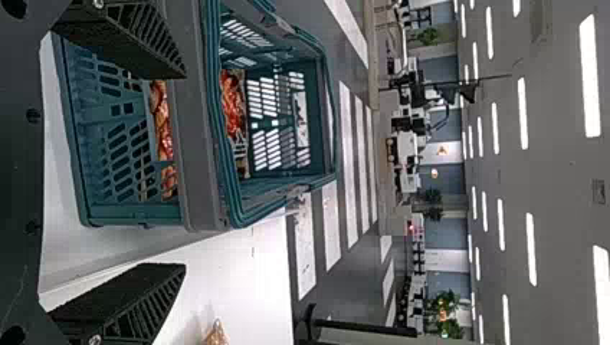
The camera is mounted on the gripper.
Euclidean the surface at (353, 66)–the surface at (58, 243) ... 5.09 m
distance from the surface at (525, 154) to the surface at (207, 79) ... 6.61 m
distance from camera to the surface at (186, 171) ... 0.22 m
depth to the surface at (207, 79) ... 0.22 m
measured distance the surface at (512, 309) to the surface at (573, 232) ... 3.79 m
